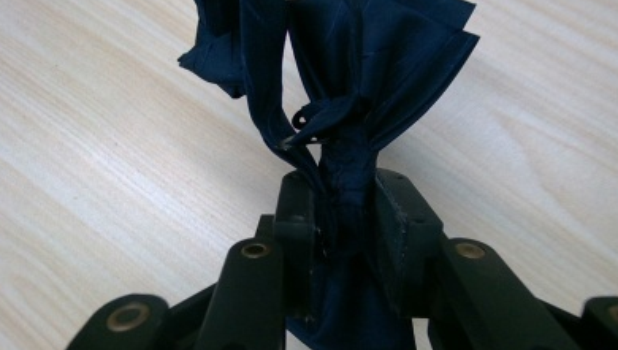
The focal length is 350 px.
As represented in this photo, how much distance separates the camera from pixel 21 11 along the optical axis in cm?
18.3

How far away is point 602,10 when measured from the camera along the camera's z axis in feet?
0.496

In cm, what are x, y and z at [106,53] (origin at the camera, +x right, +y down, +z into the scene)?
(-10.3, -6.2, 17.6)

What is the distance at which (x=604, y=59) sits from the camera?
0.491 ft

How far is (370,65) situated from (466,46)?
24 millimetres

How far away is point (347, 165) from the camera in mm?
94

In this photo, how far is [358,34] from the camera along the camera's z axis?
0.277ft

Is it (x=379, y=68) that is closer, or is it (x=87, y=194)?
(x=379, y=68)

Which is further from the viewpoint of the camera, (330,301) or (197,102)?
(197,102)

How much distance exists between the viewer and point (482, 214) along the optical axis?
0.499ft

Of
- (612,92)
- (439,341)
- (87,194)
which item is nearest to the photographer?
(439,341)

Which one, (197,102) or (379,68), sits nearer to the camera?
(379,68)

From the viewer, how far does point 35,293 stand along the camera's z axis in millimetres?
174

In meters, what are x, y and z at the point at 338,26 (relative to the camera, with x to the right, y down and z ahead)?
(0.007, -0.038, 0.087)

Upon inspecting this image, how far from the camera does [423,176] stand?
0.156 metres

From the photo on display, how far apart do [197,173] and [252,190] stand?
29 millimetres

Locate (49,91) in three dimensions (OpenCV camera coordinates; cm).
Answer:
(-13.4, -4.4, 17.8)

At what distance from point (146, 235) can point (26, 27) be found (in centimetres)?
12.8

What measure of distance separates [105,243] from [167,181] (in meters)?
0.044

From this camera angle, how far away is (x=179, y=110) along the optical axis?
171 mm

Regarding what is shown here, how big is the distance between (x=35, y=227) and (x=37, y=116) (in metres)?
0.057

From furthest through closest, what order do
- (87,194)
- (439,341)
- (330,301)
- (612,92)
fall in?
(87,194), (612,92), (330,301), (439,341)

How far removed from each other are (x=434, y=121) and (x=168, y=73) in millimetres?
131
